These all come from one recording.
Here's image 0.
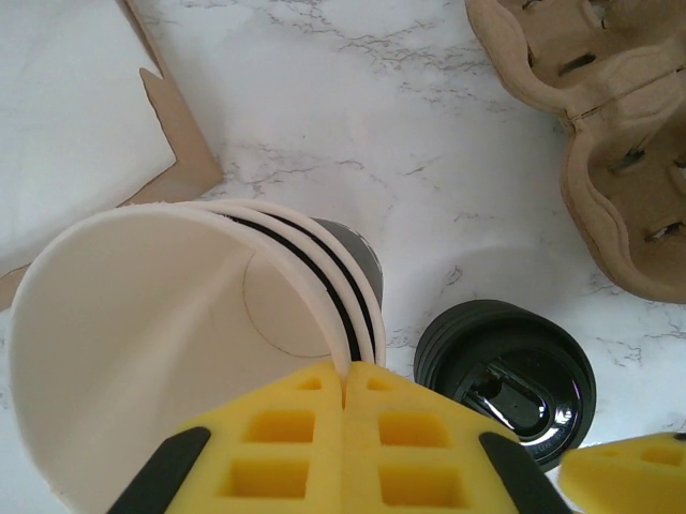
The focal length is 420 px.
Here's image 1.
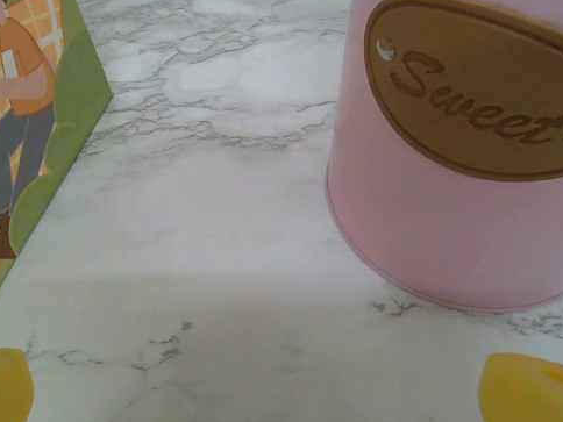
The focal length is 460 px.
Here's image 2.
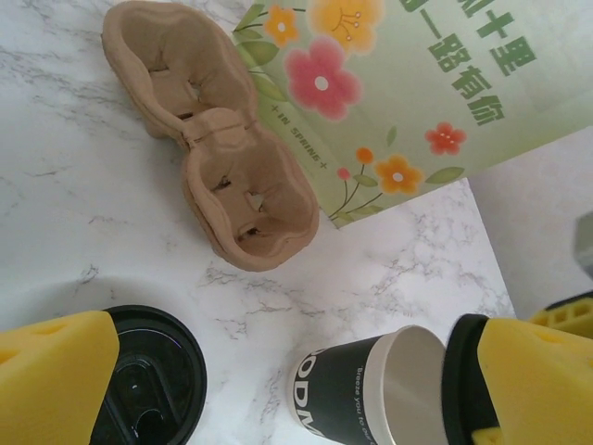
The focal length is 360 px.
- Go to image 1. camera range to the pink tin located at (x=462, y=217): 12.3 cm
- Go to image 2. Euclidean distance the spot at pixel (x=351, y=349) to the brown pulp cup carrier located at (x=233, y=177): 16.6 cm
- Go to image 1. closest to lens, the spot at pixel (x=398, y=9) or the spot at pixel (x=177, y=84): the spot at pixel (x=398, y=9)
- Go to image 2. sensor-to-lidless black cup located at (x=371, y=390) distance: 21.8 cm
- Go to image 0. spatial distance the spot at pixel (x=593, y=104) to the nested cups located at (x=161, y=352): 22.6 cm
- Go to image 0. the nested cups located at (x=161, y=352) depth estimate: 14.4 cm
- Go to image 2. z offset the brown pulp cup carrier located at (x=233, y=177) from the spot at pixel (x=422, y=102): 4.3 cm
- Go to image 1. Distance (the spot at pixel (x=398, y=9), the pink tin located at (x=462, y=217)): 5.6 cm
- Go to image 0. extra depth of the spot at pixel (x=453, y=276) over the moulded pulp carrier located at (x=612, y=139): 5.3 cm
